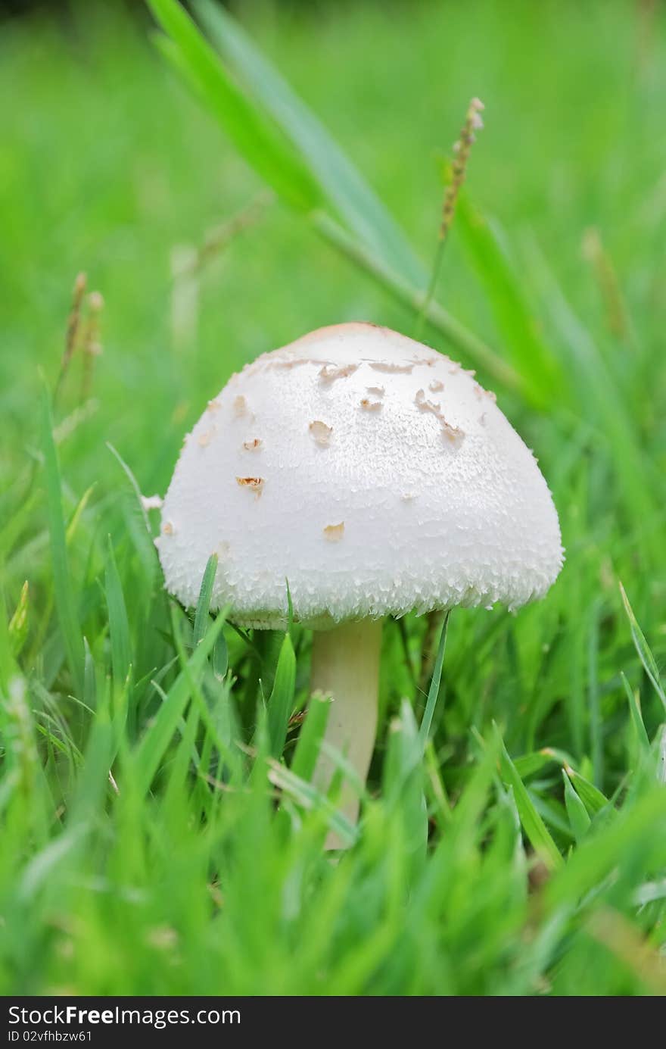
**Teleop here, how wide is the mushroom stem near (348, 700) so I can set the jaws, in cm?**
1.5 centimeters

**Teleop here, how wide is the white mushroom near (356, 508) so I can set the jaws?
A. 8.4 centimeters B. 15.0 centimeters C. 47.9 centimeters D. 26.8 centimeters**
A

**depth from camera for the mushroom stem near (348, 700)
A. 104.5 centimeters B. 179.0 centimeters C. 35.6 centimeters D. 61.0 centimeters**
C

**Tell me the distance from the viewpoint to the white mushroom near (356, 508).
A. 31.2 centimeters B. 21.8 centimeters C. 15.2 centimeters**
A

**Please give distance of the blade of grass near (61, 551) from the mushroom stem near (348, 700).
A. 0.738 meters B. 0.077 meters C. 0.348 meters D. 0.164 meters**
B

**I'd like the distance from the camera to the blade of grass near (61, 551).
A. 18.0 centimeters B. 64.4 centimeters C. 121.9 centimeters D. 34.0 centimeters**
D

